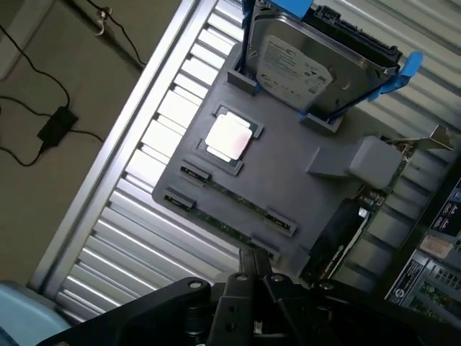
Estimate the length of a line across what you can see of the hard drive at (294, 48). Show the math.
Real size ≈ 9.9 cm
Opposite edges: (251, 23), (370, 92)
Size in the image = sqrt((370 - 251)^2 + (92 - 23)^2) = 138 px
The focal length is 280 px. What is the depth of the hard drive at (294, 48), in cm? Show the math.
Depth = focal length * real size / size in the image = 280 * 9.9 / 138 = 20.1 cm
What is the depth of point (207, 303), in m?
0.100
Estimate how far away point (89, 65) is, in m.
1.167
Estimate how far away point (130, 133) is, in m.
0.338
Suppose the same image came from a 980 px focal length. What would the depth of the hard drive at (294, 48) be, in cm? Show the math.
Depth = focal length * real size / size in the image = 980 * 9.9 / 138 = 70.3 cm
